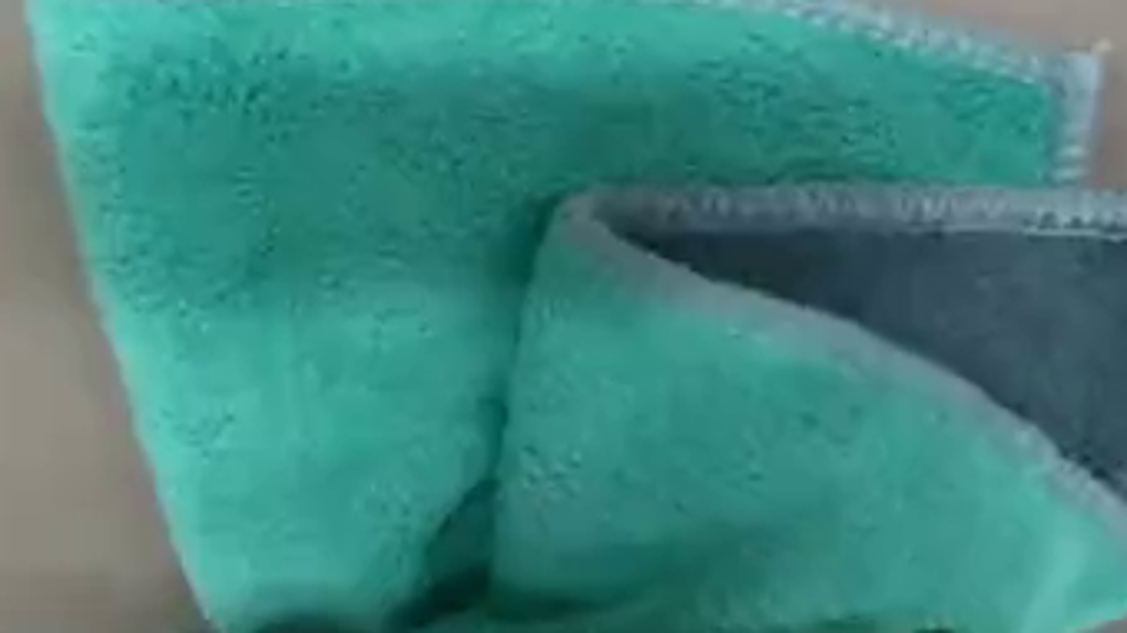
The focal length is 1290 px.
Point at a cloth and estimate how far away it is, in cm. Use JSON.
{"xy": [621, 316], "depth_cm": 15.9}
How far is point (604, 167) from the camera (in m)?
0.167
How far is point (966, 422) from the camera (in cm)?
16.1
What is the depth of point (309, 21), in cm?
15.7
